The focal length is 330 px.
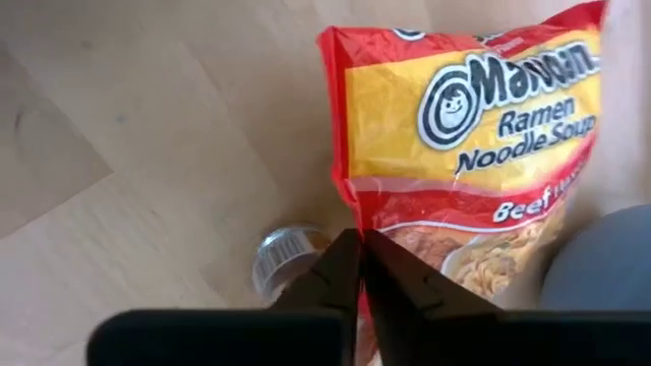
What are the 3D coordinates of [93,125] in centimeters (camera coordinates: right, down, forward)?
(-8.2, -2.1, 11.4)

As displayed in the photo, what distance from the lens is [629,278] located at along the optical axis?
15.7 centimetres

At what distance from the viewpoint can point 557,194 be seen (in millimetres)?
130

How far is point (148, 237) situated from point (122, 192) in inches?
0.82

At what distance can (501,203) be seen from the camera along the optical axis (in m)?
0.12

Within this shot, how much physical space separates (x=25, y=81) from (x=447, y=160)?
5.37 inches

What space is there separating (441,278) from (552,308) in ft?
0.53

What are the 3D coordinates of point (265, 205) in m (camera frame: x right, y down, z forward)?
(-0.028, 0.009, 0.148)

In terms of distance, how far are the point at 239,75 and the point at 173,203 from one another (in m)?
0.06

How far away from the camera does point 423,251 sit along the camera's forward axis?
0.372 ft

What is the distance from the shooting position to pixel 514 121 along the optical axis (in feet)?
0.36

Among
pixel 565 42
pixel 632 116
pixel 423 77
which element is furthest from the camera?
pixel 632 116

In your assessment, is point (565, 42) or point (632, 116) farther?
point (632, 116)

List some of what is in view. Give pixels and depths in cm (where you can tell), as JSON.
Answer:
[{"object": "Maruchan beef ramen packet", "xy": [478, 133], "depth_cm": 10.6}, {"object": "small jar", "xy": [286, 255]}]

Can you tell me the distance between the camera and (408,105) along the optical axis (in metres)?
0.10

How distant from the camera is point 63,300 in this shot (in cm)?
12.8

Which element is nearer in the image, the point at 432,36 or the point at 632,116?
the point at 432,36

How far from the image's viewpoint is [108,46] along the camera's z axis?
10.9 centimetres
